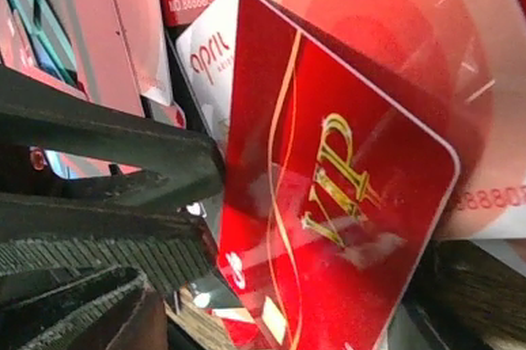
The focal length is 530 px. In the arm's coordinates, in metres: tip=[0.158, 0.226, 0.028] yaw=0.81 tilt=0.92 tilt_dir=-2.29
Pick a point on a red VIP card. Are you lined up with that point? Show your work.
Red VIP card: pixel (340, 182)
Going straight down, the gripper lands at: (336, 286)
Gap right in the picture ≈ 0.000 m
Gap up in the picture ≈ 0.023 m
Picture right, in the arm's axes = (cos(yaw), sin(yaw)) = (cos(0.81), sin(0.81)) = (0.689, 0.724)
Picture up, in the arm's axes = (-sin(yaw), cos(yaw)) = (-0.724, 0.689)
Move = gap right × picture right + gap up × picture up = 0.000 × (0.689, 0.724) + 0.023 × (-0.724, 0.689) = (-0.017, 0.016) m
New position = tip + move = (0.158, 0.226) + (-0.017, 0.016) = (0.141, 0.242) m
Length of the move = √((-0.017)² + 0.016²) = 0.023 m
Lined up (within 0.02 m)? 0.023 ≥ 0.02, so no
